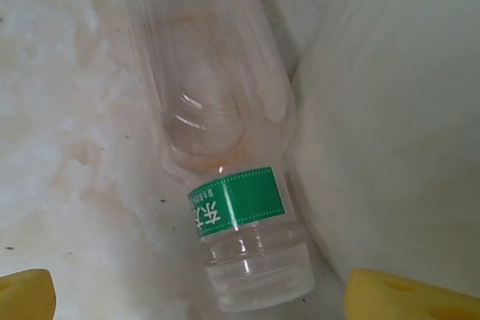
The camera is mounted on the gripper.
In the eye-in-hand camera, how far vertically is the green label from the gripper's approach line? Go 0.3 cm up.
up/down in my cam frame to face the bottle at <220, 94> Go up.
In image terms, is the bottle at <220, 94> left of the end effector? no
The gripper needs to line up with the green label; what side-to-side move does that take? For the green label: 1.3 cm to the right.
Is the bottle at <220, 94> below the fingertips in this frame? No.
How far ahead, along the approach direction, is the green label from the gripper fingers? The green label: 3.8 cm.
